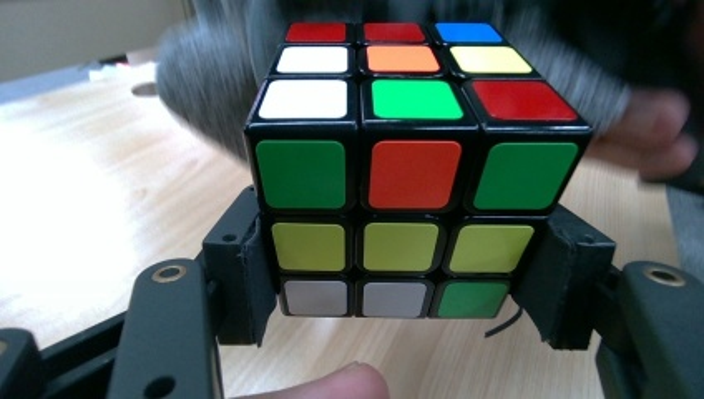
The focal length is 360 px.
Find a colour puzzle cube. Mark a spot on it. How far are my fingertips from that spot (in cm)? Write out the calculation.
Where the fingertips would meet: at (383, 205), depth: about 11.2 cm
Colour puzzle cube: at (417, 138), depth: about 6.6 cm
Ahead = object depth - fingertip depth = 6.6 - 11.2 = -4.6 cm
Right of the fingertips: about 0.2 cm
Down from the fingertips: about -1.3 cm
Straight-line distance = sqrt(ahead^2 + right^2 + down^2) = sqrt((-4.6)^2 + 0.2^2 + (-1.3)^2) = 4.8 cm
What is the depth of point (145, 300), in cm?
6.4
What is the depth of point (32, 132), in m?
0.328
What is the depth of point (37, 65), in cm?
125.8
